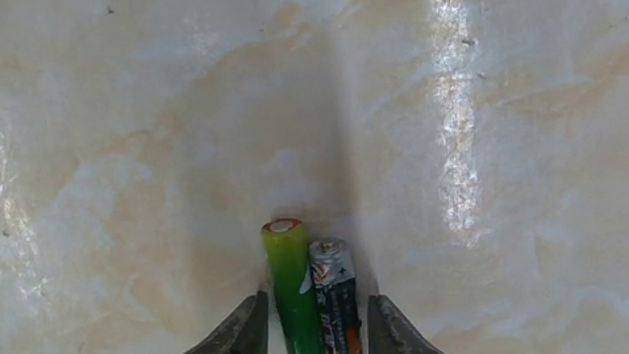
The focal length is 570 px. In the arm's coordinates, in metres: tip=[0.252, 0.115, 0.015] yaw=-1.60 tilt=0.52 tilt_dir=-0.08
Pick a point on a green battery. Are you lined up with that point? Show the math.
Green battery: pixel (283, 232)
Spot straight below the gripper: (316, 307)
Offset right in the picture: about -0.008 m
Offset up in the picture: about 0.022 m
Picture right, in the arm's axes = (cos(yaw), sin(yaw)) = (cos(-1.60), sin(-1.60)) = (-0.029, -1.000)
Picture up, in the arm's axes = (-sin(yaw), cos(yaw)) = (1.000, -0.029)
Move = offset right * picture right + offset up * picture up = -0.008 * (-0.029, -1.000) + 0.022 * (1.000, -0.029) = (0.022, 0.007) m
Target = tip + move = (0.252, 0.115) + (0.022, 0.007) = (0.274, 0.122) m
Length of the move = sqrt(0.022^2 + 0.007^2) = 0.023 m
Lined up (within 0.02 m)? 0.023 >= 0.02, so no
